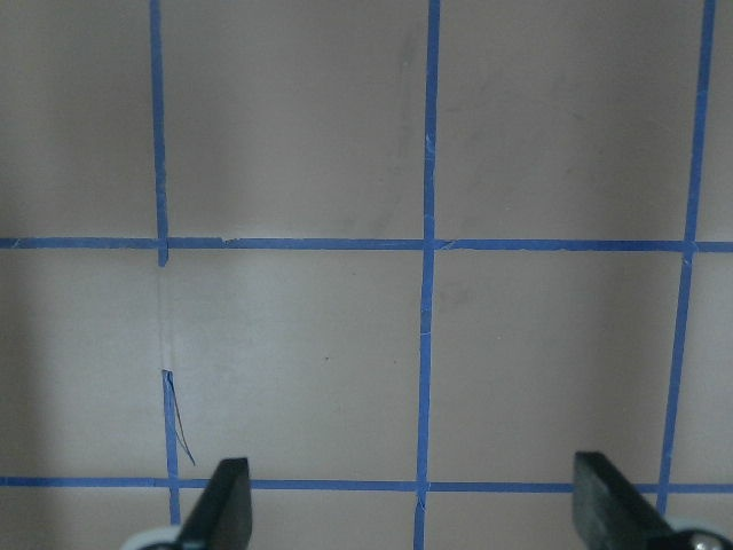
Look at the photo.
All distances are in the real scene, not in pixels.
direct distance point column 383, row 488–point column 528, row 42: 43.6 cm
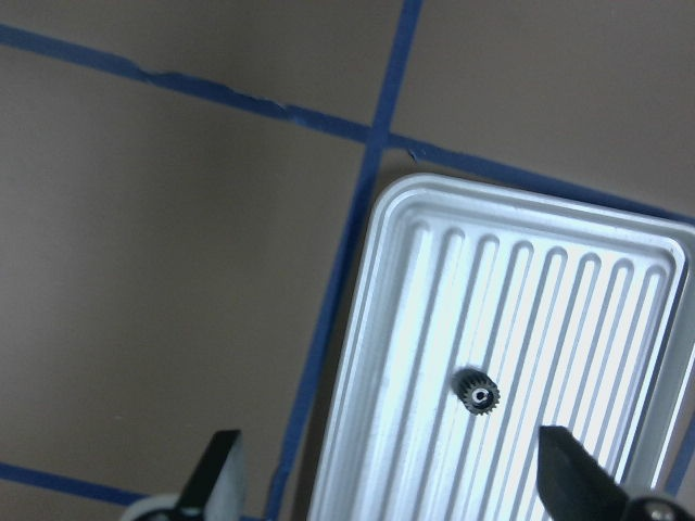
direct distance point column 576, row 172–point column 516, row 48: 7.5 cm
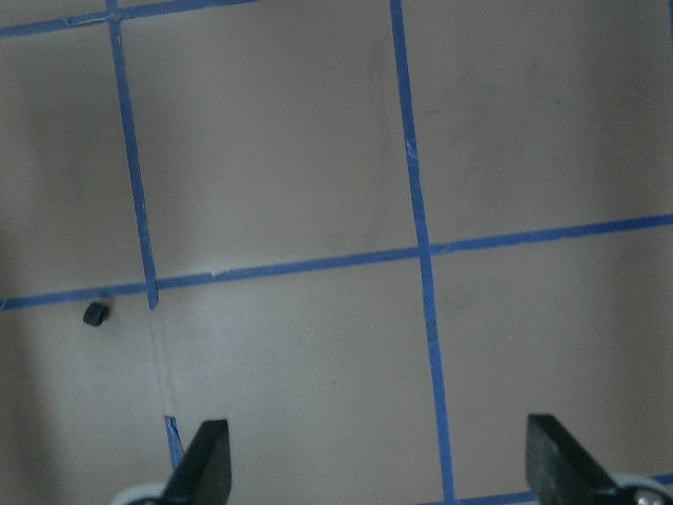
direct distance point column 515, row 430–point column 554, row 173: 23.5 cm
